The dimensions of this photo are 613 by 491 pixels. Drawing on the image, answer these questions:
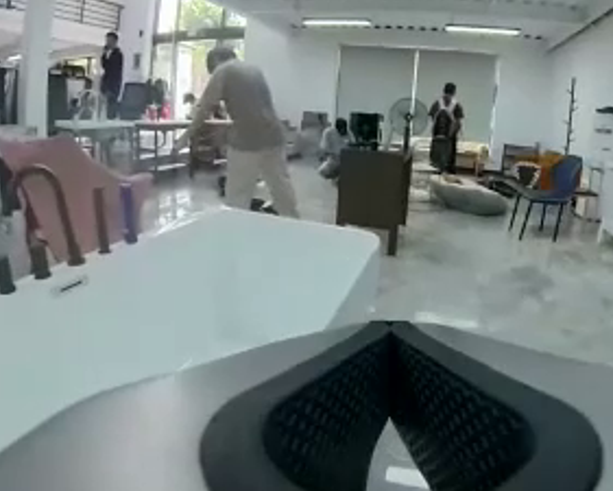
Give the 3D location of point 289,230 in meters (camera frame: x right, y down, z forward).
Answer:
(-0.072, -0.060, 1.369)

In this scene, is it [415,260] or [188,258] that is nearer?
[188,258]

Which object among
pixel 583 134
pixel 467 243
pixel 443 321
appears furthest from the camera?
pixel 583 134

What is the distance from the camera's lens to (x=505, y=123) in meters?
4.376

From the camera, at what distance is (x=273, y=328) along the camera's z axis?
4.759 ft

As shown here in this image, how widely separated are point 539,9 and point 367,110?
3256 millimetres

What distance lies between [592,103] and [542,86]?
1045mm

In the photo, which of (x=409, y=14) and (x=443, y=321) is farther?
(x=409, y=14)

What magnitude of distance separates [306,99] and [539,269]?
475.8 centimetres

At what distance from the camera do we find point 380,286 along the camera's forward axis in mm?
2096

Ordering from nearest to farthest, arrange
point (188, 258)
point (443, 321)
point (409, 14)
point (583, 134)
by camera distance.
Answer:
1. point (188, 258)
2. point (443, 321)
3. point (583, 134)
4. point (409, 14)

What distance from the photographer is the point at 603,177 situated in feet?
8.406

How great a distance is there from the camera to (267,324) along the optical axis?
1.454 m

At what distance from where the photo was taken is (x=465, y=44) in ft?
13.663

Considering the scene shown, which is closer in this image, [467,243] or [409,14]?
[467,243]

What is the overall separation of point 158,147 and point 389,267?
3327 millimetres

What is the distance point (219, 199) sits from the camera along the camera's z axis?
3756 millimetres

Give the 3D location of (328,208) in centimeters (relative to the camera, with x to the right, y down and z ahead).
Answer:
(24.6, -42.4, 384.3)

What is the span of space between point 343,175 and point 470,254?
1.221m

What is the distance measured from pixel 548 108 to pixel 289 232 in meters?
5.148

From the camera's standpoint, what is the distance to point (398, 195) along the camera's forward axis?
88.74 inches

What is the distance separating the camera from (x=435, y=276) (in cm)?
219.8

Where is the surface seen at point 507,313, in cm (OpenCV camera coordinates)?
(113.2, 45.0, 173.0)
